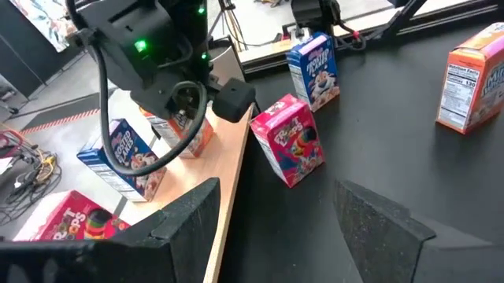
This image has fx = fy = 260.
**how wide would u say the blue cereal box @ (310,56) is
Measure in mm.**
82 millimeters

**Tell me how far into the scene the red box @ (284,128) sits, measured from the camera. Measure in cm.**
33.0 centimeters

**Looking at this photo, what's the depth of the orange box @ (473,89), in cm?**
30.7 centimeters

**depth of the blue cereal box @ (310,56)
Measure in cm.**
42.7 centimeters

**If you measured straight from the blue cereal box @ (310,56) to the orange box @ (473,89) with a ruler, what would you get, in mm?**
225 millimeters

